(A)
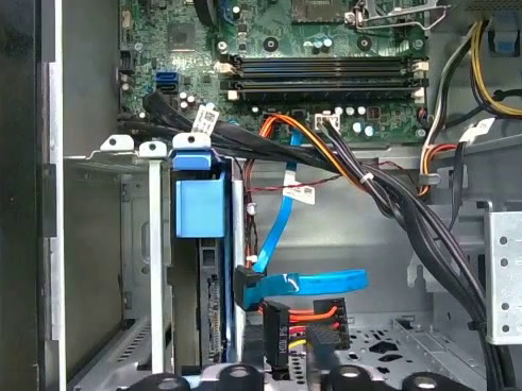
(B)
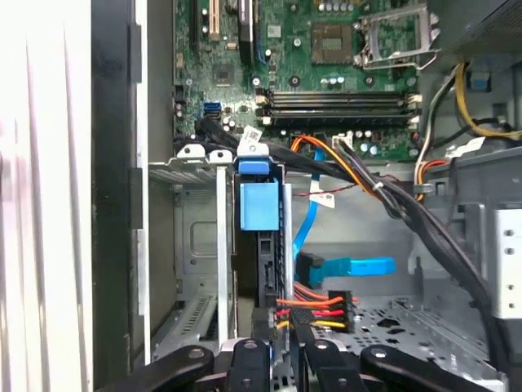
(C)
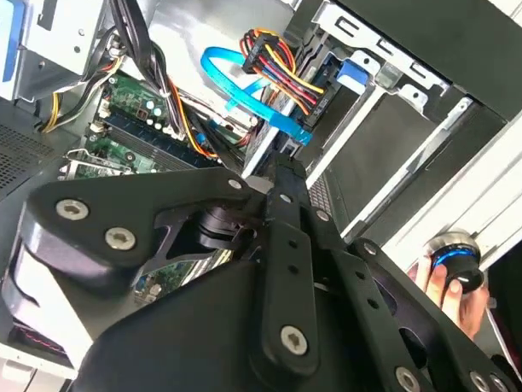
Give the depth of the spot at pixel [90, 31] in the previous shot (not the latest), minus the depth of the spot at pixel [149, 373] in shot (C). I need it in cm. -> 10.7 cm
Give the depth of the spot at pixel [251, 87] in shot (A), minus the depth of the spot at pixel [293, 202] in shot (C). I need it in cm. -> 19.0 cm
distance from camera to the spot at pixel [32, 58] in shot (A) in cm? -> 17.2 cm
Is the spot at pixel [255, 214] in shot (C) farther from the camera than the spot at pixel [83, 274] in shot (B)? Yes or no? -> no
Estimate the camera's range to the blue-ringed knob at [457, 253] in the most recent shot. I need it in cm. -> 41.4 cm
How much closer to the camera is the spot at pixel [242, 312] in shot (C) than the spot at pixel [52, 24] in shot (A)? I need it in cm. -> 10.5 cm
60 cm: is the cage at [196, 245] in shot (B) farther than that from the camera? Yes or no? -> no
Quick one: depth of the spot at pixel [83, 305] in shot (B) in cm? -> 32.9 cm
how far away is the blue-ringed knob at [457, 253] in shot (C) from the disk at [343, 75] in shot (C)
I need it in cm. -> 33.1 cm
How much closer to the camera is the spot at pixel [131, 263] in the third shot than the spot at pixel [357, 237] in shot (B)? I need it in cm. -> 26.7 cm
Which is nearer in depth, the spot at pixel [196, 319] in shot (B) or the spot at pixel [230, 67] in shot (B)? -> the spot at pixel [196, 319] in shot (B)
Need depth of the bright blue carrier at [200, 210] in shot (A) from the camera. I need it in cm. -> 19.0 cm
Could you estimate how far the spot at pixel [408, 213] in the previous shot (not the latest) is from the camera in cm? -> 25.2 cm
